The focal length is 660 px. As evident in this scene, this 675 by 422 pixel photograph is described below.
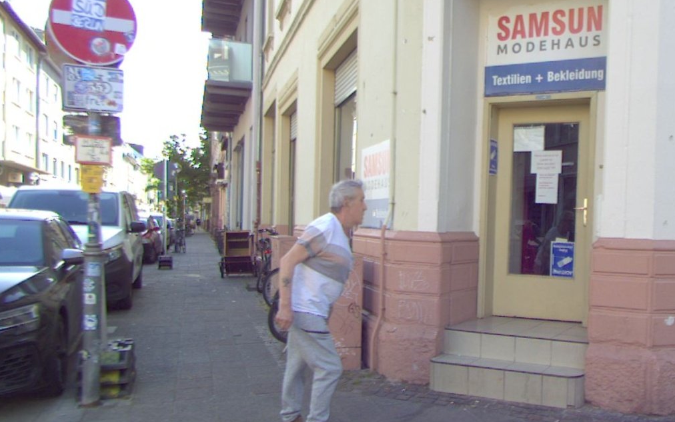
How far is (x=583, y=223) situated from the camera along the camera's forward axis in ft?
18.5

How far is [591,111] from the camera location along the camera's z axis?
563 centimetres

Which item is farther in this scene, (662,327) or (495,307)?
(495,307)

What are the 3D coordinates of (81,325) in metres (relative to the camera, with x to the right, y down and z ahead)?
(-1.87, 0.83, 5.21)

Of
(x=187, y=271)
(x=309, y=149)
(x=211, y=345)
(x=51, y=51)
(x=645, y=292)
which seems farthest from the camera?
(x=187, y=271)

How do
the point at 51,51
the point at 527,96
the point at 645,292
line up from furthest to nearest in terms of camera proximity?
the point at 527,96 > the point at 51,51 > the point at 645,292

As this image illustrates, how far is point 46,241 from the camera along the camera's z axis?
16.8 ft

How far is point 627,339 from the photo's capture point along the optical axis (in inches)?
179

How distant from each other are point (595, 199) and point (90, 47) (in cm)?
390

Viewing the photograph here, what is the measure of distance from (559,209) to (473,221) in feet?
17.4

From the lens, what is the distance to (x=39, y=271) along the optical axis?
5080mm

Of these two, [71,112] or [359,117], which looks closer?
[71,112]

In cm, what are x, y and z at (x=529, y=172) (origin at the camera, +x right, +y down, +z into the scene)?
(183, -36, 610)

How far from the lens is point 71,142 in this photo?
517cm

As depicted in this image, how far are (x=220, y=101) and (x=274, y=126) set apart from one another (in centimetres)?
723

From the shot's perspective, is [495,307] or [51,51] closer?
[51,51]

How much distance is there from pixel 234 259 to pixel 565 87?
37.9 feet

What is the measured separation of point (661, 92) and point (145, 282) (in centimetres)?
1083

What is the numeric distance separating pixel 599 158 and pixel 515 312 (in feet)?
6.45

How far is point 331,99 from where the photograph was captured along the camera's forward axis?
9.68m

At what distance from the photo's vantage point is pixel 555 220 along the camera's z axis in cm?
1088

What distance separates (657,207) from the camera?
460cm

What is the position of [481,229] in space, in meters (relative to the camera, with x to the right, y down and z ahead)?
(1.42, 0.16, 6.32)
